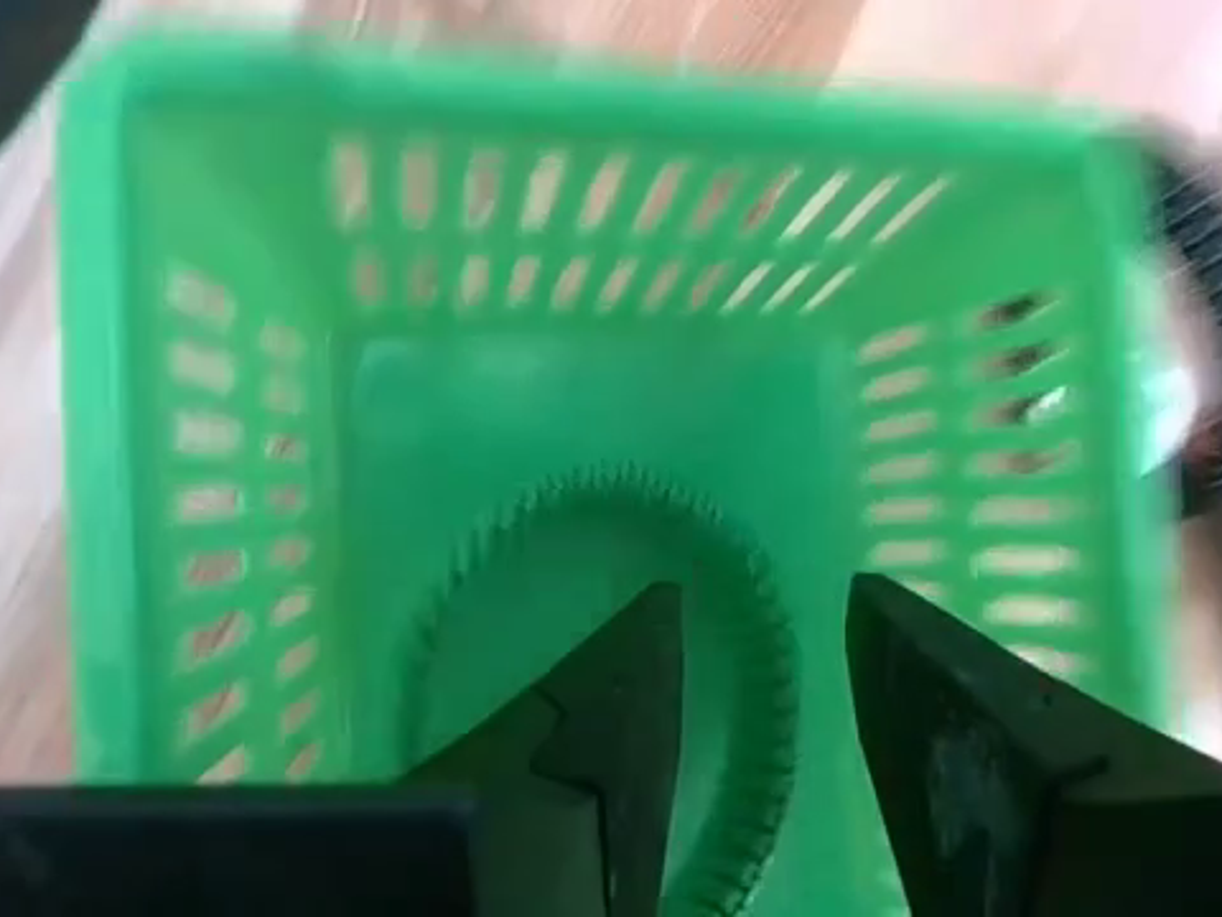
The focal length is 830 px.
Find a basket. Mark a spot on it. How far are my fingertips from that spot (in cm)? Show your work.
Where the fingertips would meet: pixel (774, 610), depth ≈ 11.0 cm
Basket: pixel (535, 334), depth ≈ 13.4 cm
Forward = object depth - fingertip depth = 13.4 - 11.0 = 2.4 cm
Right of the fingertips ≈ -3.6 cm
Down from the fingertips ≈ -4.0 cm
Straight-line distance = √(forward² + right² + down²) = √(2.4² + (-3.6)² + (-4.0)²) = 5.9 cm
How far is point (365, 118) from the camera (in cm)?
7.8
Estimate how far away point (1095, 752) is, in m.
0.061
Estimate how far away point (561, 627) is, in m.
0.133
